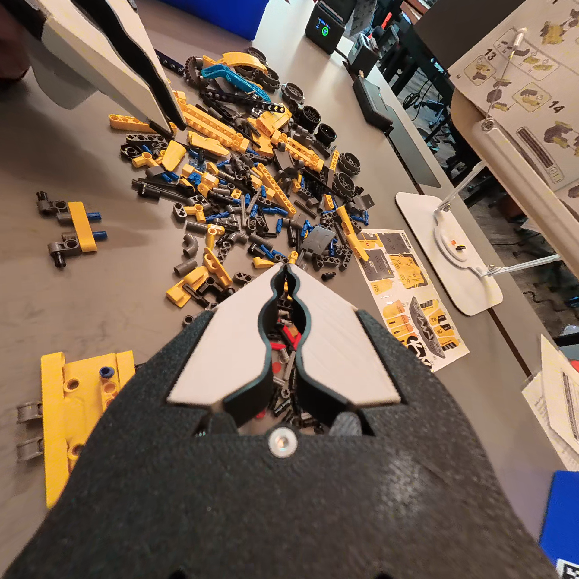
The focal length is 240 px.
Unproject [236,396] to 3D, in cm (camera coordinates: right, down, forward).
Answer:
(-1.4, 2.9, 6.5)

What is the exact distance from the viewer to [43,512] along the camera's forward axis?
0.113m

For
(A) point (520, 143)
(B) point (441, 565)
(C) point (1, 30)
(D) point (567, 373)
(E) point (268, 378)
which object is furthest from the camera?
(D) point (567, 373)

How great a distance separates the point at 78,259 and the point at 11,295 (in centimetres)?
3.7

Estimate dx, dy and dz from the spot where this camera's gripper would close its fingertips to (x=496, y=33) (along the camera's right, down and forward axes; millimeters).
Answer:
(226, -264, 112)

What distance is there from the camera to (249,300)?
10.2 cm

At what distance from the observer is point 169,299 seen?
177 millimetres

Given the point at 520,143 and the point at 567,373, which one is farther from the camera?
the point at 567,373

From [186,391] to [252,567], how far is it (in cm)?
4.0

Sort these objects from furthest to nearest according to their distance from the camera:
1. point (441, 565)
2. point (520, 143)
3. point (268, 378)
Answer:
point (520, 143) → point (268, 378) → point (441, 565)

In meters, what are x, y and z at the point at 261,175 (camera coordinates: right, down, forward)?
(-0.032, -0.127, 0.269)

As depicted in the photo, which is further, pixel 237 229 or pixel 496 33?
pixel 496 33

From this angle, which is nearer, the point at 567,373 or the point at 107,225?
the point at 107,225

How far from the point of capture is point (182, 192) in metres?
0.218

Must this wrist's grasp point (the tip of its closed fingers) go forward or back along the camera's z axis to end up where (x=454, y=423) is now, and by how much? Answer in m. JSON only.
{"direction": "back", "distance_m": 0.093}

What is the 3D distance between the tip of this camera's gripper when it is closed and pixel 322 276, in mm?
106

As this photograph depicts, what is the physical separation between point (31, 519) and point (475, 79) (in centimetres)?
50.3

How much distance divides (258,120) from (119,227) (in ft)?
0.692

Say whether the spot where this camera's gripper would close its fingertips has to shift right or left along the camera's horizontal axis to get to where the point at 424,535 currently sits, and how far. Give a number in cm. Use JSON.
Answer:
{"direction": "right", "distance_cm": 2.2}

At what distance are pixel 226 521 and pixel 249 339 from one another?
48mm

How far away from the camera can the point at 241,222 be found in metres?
0.235

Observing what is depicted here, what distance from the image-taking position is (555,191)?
251 mm

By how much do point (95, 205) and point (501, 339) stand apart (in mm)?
523

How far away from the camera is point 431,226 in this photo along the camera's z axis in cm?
41.5

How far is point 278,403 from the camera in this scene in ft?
0.590

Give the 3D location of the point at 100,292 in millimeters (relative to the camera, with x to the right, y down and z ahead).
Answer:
(-124, 2, 160)

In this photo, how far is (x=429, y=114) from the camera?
3.425m
